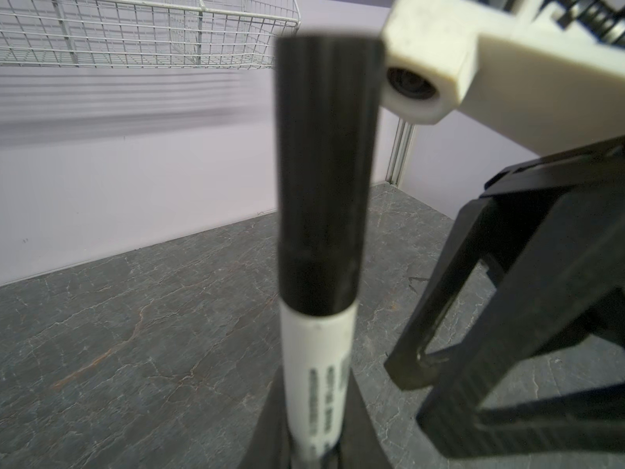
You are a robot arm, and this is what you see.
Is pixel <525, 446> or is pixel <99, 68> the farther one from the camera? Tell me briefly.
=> Pixel <99, 68> lies farther out.
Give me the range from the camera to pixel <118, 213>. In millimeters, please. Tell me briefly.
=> About 424 mm from the camera.
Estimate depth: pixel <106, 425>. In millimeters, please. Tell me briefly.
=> That's 247 mm.
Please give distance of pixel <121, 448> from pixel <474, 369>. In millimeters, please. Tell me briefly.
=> 303 mm
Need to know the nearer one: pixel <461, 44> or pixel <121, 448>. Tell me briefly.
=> Pixel <461, 44> is closest.
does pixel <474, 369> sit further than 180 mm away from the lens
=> nope
